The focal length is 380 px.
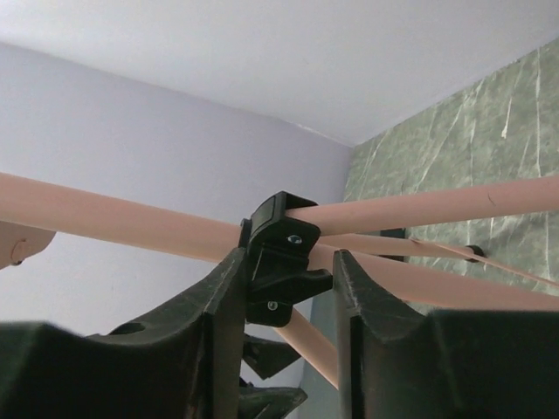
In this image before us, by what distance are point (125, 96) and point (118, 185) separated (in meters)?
0.20

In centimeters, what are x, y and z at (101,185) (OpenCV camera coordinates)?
(-37.4, -5.1, 82.9)

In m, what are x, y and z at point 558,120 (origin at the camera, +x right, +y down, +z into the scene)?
(0.273, -0.088, 0.347)

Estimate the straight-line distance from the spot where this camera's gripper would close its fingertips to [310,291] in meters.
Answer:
0.01

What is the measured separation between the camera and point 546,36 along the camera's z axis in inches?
14.89

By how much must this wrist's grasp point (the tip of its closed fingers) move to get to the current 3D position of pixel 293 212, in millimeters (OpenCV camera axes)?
(0, -17, 1)

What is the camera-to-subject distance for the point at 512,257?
365 millimetres

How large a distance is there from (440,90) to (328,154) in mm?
403

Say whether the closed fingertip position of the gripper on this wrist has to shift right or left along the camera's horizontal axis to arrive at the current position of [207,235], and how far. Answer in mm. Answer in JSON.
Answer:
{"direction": "left", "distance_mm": 37}

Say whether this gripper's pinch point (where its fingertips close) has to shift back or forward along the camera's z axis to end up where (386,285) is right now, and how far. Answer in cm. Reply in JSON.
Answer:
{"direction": "forward", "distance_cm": 2.3}

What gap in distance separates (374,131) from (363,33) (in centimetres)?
32.1

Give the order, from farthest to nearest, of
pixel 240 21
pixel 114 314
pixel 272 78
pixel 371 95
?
pixel 114 314 > pixel 272 78 > pixel 371 95 > pixel 240 21

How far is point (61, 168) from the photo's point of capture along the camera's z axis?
2.679 ft

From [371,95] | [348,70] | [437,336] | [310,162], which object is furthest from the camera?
[310,162]

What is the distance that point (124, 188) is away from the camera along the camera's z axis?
2.746 feet

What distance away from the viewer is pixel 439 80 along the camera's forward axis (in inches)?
20.83

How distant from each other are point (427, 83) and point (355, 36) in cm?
13.7

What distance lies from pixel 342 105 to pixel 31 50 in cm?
66.6

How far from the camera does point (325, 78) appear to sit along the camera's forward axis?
639mm

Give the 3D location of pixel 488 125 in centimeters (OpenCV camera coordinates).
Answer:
(25.9, -10.4, 44.8)

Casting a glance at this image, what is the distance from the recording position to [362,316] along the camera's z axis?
0.08m

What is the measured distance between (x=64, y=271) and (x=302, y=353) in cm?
78.4

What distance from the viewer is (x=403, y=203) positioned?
14.5 centimetres

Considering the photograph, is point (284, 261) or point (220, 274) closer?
point (220, 274)

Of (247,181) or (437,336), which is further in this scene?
(247,181)

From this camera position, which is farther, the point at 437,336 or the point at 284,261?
the point at 284,261

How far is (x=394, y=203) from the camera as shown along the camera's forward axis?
0.15 m
